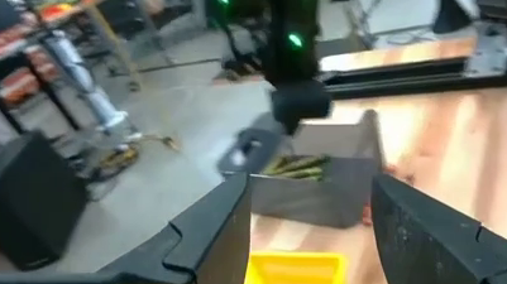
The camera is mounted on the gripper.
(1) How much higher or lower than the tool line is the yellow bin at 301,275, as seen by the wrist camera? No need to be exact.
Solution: It's 23 cm down.
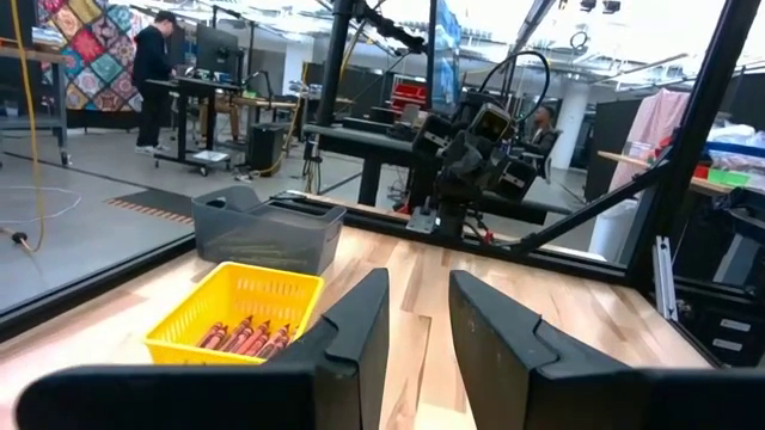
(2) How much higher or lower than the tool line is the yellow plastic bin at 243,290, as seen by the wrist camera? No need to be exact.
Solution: It's 16 cm down.
